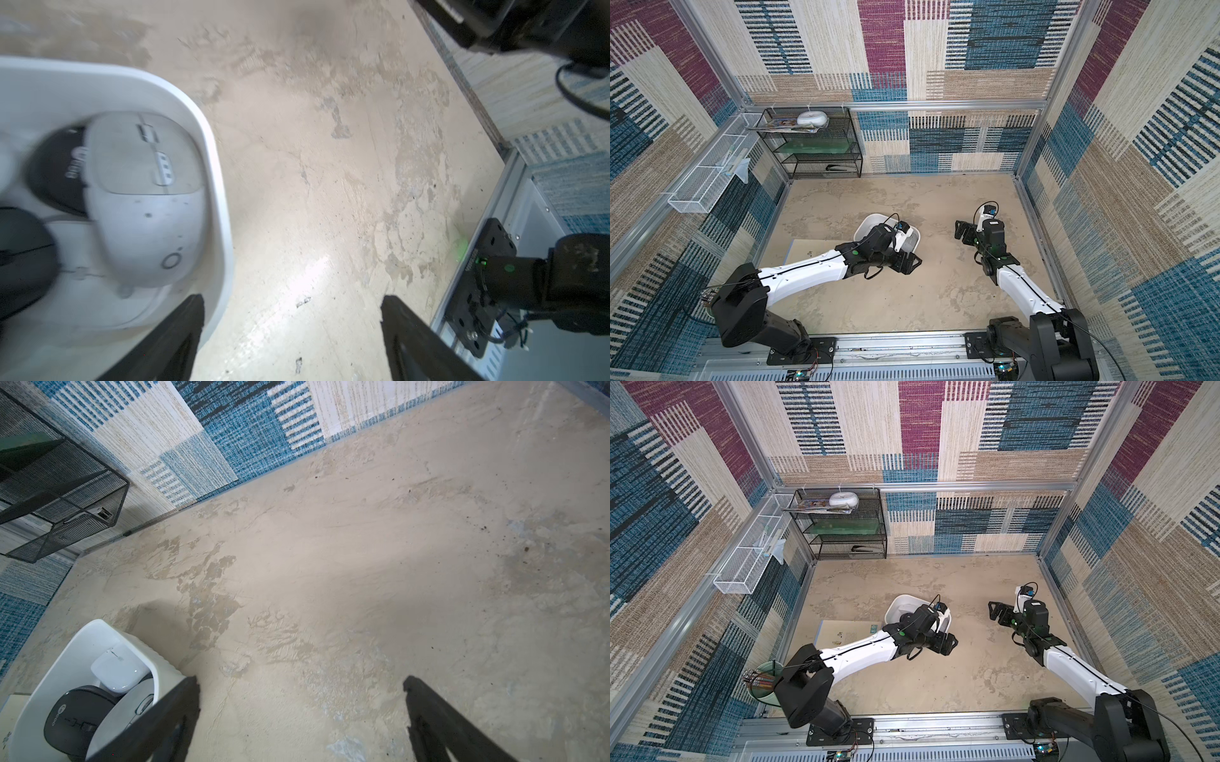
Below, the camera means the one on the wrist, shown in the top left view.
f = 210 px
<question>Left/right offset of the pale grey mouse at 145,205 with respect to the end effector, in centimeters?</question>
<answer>Left by 8.5 centimetres</answer>
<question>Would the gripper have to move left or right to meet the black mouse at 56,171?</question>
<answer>Left</answer>
